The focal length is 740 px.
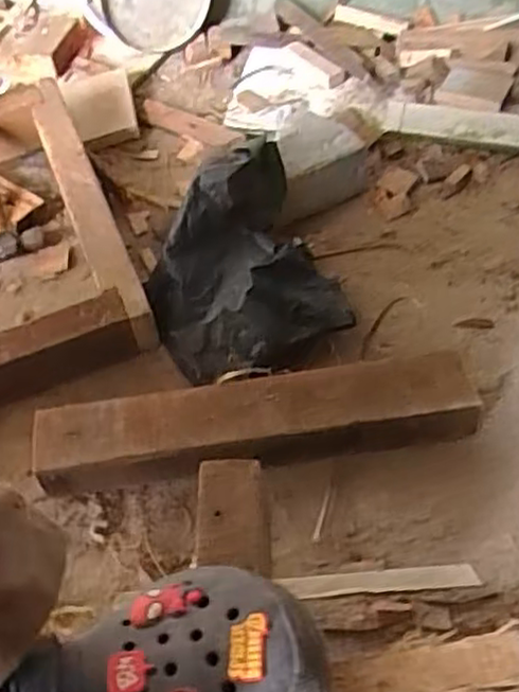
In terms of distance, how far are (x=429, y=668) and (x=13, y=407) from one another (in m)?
0.43

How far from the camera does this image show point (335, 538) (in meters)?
0.59

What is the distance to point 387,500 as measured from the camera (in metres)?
0.61

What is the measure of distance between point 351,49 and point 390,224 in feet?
0.96

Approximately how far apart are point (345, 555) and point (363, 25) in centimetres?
74.3

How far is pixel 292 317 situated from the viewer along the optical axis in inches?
27.03

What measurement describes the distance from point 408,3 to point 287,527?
0.83 meters

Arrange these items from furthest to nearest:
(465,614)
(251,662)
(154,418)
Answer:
(154,418) → (465,614) → (251,662)

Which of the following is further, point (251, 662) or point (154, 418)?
point (154, 418)

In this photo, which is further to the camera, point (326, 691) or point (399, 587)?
point (399, 587)

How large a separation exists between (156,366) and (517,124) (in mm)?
527

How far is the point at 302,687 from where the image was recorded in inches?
13.83

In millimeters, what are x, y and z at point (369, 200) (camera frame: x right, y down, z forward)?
(122, -162, 833)

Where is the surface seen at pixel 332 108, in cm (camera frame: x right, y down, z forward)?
(9.2, -30.4, 95.6)

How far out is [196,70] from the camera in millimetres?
1031

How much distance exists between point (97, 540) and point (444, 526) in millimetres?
280

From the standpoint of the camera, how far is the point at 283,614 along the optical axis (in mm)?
369

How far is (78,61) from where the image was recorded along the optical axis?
40.66 inches

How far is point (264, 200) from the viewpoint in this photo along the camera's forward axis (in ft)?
2.41

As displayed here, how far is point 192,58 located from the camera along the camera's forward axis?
1.04 meters

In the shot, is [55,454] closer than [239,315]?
Yes

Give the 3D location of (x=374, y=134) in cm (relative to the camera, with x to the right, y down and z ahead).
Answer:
(13.7, -25.4, 89.8)

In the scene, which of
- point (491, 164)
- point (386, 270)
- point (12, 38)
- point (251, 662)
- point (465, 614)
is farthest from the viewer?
point (12, 38)
